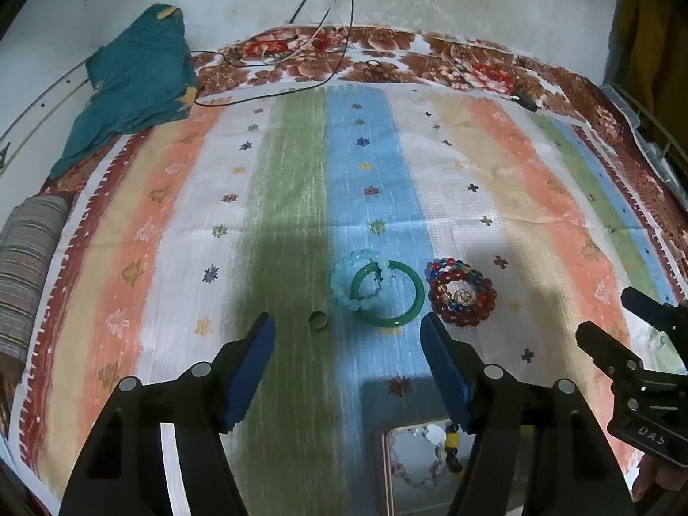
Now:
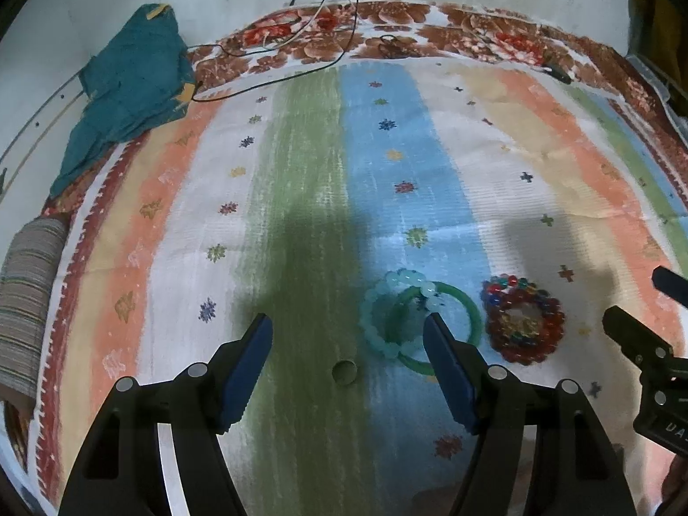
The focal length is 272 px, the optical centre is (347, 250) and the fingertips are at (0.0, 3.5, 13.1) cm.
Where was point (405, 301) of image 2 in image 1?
[366, 272]
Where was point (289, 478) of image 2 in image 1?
[271, 406]
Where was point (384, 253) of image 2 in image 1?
[352, 238]
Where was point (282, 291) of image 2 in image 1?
[272, 261]
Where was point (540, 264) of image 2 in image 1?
[477, 253]
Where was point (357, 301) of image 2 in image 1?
[329, 271]
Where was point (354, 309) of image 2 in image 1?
[326, 276]
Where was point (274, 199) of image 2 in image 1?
[268, 193]
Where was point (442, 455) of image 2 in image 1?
[395, 393]
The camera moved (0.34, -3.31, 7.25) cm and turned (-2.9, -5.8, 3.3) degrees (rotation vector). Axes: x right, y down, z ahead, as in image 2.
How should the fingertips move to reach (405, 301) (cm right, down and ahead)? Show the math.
Same point in image 1: (366, 272)
Lens distortion: small
Without the rotation = (366, 272) rotated by (2.9, 5.8, -3.3) degrees = (395, 256)
Disparity in y = 256 - 301 = -45 px
Pixels from centre = 256 - 250 = 6 px
Depth = (focal length * move down - pixels from centre * move ahead) / disparity = (272 * (-3.31) - 6 * 7.25) / (-45) = (-900.32 - 43.5) / (-45) = -943.82 / (-45) = 21.0 cm
Right of the camera = (x - centre x) * depth / focal length = (405 - 347) * 21.0 / 272 = 4.5 cm
Down from the camera = (y - centre y) * depth / focal length = (301 - 250) * 21.0 / 272 = 3.9 cm
From the fingertips = (right, down, depth) - fingertips = (4.5, 3.9, 21.0) - (0.0, 3.5, 13.1) = (4.5, 0.4, 7.9) cm
Would the fingertips close on that exact spot? no
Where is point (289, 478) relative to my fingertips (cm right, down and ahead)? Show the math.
Same point in image 1: (271, 406)
Lens distortion: too large to triangulate
Depth: about 13.8 cm
Right of the camera: about -4.1 cm
Down from the camera: about 16.1 cm
From the fingertips = (right, down, depth) - fingertips = (-4.1, 16.1, 13.8) - (0.0, 3.5, 13.1) = (-4.1, 12.6, 0.7) cm
Would the fingertips close on that exact spot? no
